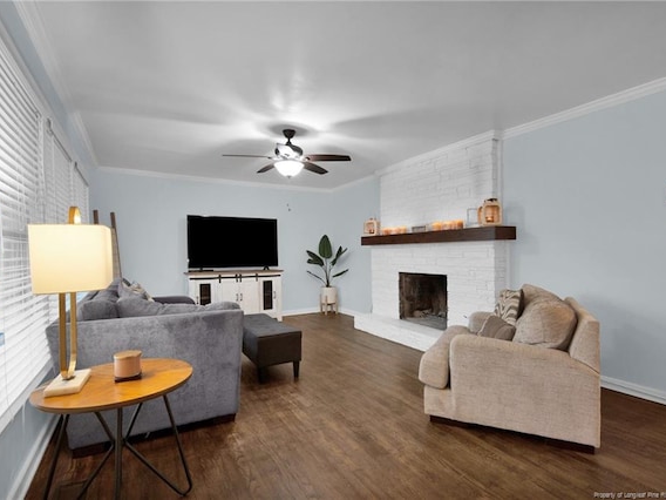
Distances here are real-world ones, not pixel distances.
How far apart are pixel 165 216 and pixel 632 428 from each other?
5976 mm

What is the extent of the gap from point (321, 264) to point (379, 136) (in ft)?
10.9

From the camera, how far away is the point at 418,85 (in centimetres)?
280

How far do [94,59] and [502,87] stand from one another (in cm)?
287

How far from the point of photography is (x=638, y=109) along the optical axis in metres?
2.89

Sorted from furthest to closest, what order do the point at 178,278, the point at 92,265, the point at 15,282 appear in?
the point at 178,278
the point at 15,282
the point at 92,265

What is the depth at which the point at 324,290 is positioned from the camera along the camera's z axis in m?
6.80

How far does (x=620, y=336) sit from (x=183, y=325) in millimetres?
3391

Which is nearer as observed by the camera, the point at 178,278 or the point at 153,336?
the point at 153,336

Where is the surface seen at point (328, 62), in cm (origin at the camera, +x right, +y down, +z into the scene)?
(-2, -124, 247)

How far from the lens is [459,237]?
4102 mm

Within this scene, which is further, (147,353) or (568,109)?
(568,109)

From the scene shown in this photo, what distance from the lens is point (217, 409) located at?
2561mm

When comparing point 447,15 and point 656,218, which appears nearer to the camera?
point 447,15

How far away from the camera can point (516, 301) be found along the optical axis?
2.86 metres

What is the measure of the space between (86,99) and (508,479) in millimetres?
3927

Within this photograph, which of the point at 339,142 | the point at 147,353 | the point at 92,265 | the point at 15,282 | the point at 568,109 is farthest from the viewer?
the point at 339,142

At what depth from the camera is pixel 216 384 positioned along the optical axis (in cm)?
254

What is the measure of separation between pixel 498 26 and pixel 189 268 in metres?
5.23

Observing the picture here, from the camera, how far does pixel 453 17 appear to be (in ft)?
6.57

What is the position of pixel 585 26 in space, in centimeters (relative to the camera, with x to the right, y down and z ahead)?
(144, -127, 208)

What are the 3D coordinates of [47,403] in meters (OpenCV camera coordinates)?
(-1.09, 0.58, 1.46)

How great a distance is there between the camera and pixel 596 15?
78.3 inches
